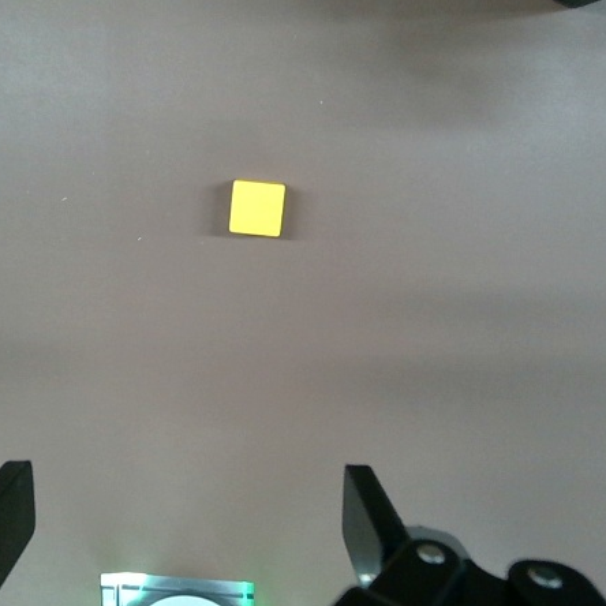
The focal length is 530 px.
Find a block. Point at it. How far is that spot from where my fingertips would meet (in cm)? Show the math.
Where the fingertips would meet: at (193, 478), depth ≈ 16.4 cm
Block: at (257, 201), depth ≈ 51.2 cm
Forward = object depth − fingertip depth = 51.2 − 16.4 = 34.8 cm
Right of the fingertips ≈ 3.8 cm
Down from the fingertips ≈ -14.2 cm
Distance = √(forward² + right² + down²) = √(34.8² + 3.8² + (-14.2)²) = 37.8 cm
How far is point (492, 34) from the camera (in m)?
0.506
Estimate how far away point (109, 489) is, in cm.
64.5
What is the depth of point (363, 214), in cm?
55.3
